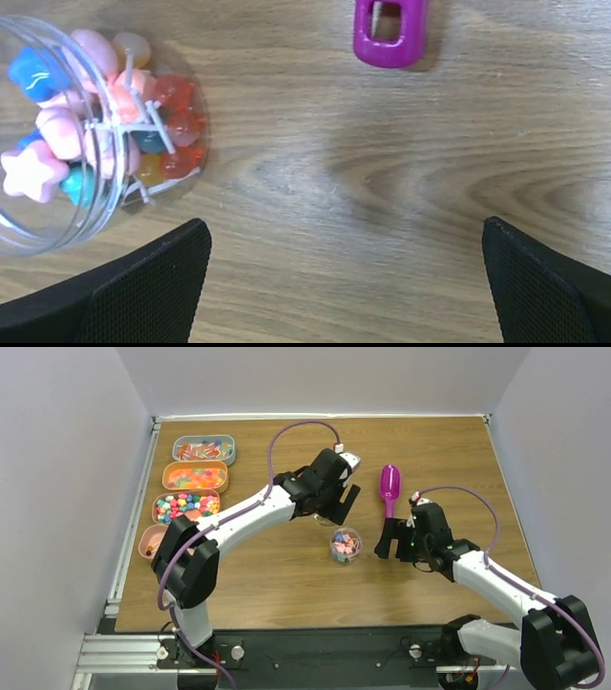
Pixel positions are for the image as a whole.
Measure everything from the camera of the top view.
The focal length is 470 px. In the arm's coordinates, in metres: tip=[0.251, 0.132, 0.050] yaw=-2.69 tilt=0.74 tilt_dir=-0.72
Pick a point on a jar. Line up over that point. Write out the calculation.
Jar: at (48, 152)
Going straight down, the gripper lands at: (379, 198)
Gap right in the picture ≈ -0.126 m
Gap up in the picture ≈ 0.020 m
Picture right, in the arm's axes = (cos(yaw), sin(yaw)) = (cos(-2.69), sin(-2.69)) = (-0.900, -0.436)
Picture up, in the arm's axes = (-sin(yaw), cos(yaw)) = (0.436, -0.900)
Move = gap right * picture right + gap up * picture up = -0.126 * (-0.900, -0.436) + 0.020 * (0.436, -0.900) = (0.122, 0.037) m
New position = tip + move = (0.251, 0.132) + (0.122, 0.037) = (0.373, 0.169) m
Length of the move = sqrt(0.122^2 + 0.037^2) = 0.127 m
Lined up already (within 0.02 m)? 0.127 >= 0.02, so no
